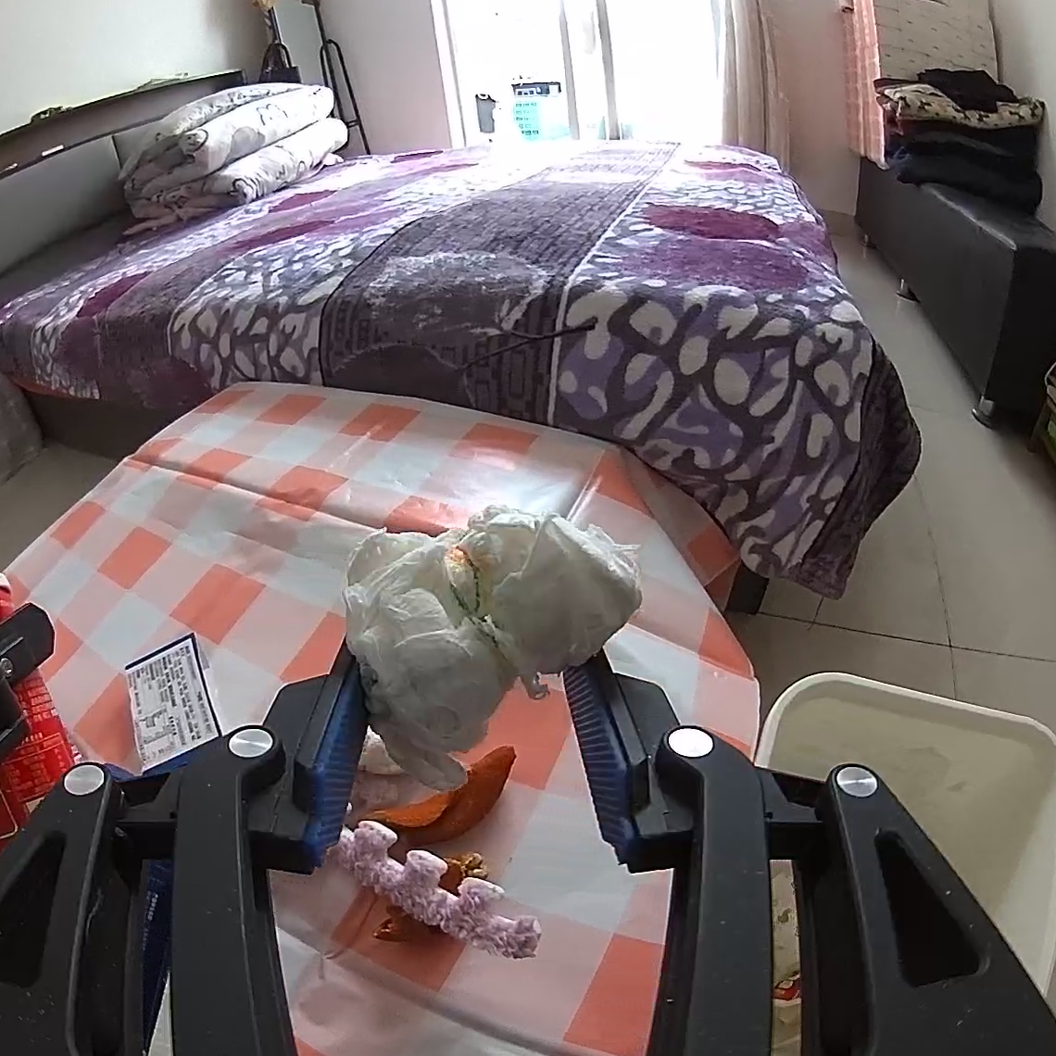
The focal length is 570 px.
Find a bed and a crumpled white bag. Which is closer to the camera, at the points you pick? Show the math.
Bed: at (475, 299), depth ~ 51.2 cm
Crumpled white bag: at (489, 623), depth ~ 9.8 cm
Compare the depths: 9.8 < 51.2
Answer: crumpled white bag
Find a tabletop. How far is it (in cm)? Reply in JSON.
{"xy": [253, 484], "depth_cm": 44.6}
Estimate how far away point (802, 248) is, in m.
0.54
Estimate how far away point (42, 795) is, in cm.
12.1
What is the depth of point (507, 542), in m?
0.10
